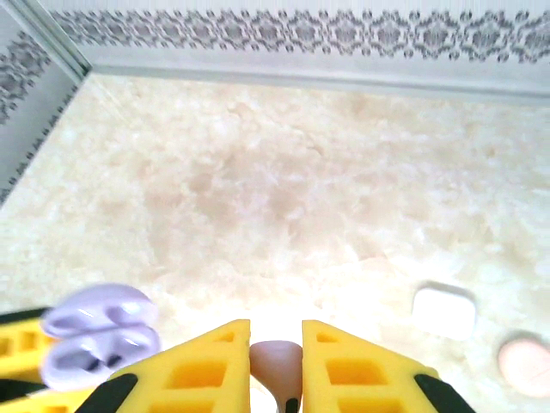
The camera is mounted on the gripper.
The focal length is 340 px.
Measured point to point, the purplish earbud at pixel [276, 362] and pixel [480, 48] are 51.1 cm apart.
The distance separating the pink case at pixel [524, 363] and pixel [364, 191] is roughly 24.4 cm.
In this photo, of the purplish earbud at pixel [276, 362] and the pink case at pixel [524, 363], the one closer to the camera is the purplish earbud.
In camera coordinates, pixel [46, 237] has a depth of 52.7 cm.
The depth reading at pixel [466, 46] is 44.4 cm.
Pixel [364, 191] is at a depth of 44.7 cm.
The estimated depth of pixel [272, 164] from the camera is 49.7 cm.
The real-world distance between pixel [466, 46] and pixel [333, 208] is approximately 27.9 cm.
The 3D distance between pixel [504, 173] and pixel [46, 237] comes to 66.2 cm.
